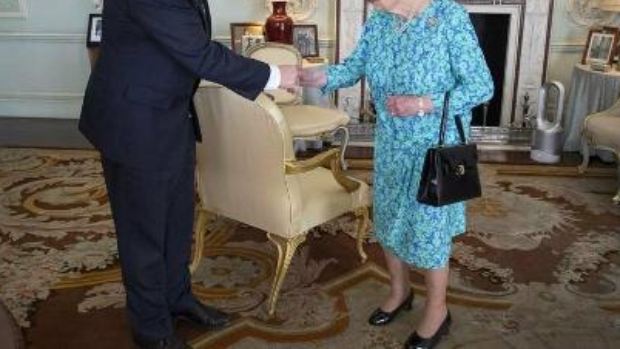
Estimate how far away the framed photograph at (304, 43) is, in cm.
501.2
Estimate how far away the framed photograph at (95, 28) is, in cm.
528.1
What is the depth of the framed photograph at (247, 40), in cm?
505.9
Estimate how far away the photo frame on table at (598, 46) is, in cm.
450.8
